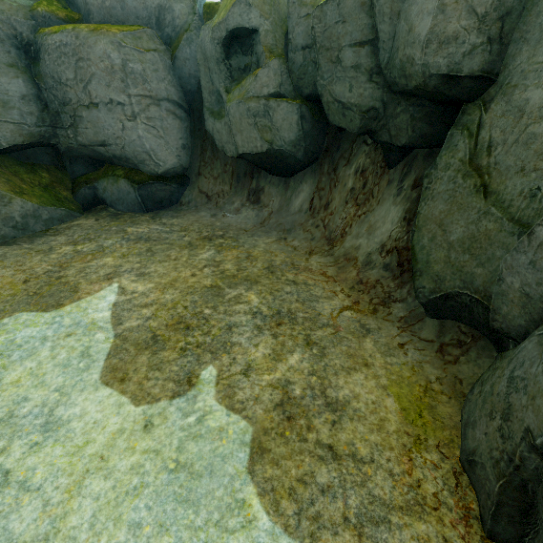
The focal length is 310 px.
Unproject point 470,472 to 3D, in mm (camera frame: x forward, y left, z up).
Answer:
(3362, -2222, -2242)

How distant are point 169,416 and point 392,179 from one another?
23.9 ft

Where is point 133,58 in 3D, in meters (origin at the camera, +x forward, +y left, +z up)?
(9.99, 4.48, 6.90)

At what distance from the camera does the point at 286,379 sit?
5162 mm

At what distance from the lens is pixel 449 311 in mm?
5599

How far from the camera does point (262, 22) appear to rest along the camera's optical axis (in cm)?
845

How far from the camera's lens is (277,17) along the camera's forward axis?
8592 mm

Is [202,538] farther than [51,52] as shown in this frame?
No

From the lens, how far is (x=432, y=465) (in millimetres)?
3933

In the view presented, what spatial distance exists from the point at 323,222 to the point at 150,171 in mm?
7136

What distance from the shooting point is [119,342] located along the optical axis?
5981 millimetres

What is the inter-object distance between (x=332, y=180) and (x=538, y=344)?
24.8 ft

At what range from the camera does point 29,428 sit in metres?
4.50

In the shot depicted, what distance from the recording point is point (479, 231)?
15.8 ft

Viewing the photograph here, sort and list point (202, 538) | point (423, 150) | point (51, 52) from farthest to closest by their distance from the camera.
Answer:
point (51, 52)
point (423, 150)
point (202, 538)

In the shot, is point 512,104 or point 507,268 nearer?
point 507,268

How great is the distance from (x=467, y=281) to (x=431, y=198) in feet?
6.25

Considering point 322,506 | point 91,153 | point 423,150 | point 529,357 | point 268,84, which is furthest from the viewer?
point 91,153

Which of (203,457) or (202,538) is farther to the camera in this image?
(203,457)

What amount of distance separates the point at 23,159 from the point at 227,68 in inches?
329

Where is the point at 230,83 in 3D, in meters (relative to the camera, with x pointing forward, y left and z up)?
(9.79, 1.31, 6.01)

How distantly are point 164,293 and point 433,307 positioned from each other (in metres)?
5.88

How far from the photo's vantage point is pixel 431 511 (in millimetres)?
3498
